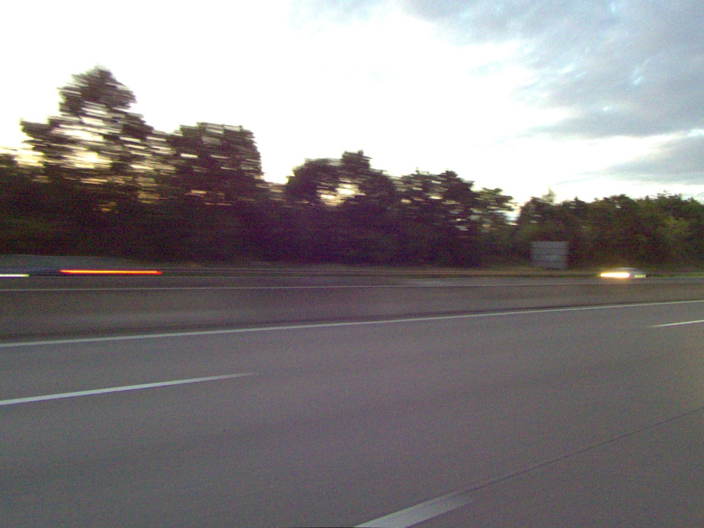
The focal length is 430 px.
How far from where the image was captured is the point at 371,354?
703 centimetres

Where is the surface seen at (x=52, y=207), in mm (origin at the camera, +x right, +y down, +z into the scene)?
(-21748, -3907, 30757)

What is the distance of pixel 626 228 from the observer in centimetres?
7564

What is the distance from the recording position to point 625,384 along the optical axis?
19.0ft

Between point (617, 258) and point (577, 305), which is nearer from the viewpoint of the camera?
point (577, 305)

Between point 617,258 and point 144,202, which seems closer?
point 144,202

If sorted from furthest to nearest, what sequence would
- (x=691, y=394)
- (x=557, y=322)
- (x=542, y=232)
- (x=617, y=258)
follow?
(x=617, y=258) → (x=542, y=232) → (x=557, y=322) → (x=691, y=394)

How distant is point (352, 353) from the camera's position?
281 inches

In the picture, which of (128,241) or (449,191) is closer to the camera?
(128,241)

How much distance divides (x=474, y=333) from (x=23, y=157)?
35515 mm

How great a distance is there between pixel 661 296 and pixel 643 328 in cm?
1287

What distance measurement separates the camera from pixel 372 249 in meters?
44.6

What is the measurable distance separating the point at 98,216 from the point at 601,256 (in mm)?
68553

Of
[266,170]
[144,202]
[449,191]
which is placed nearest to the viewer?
[144,202]

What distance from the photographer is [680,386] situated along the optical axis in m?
5.73

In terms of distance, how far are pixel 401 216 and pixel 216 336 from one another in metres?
38.6

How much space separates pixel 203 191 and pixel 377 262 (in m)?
18.5

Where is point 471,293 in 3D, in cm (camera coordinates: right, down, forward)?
(388, 92, 1422)

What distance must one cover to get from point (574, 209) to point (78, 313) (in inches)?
2751

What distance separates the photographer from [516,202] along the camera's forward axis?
2080 inches

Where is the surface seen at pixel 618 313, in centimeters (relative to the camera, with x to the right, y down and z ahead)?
(889, 158, 1478)

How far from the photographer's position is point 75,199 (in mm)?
30886

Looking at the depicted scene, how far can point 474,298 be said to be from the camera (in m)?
14.3
